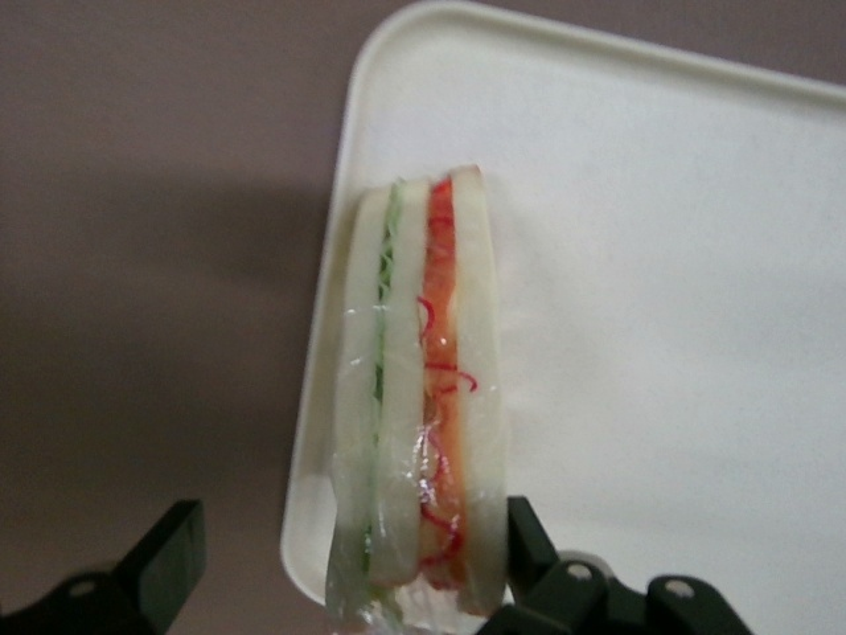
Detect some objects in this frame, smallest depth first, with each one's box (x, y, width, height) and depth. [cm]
wrapped sandwich: [327, 167, 179, 465]; 13.3 cm
white tray: [282, 3, 564, 632]; 20.4 cm

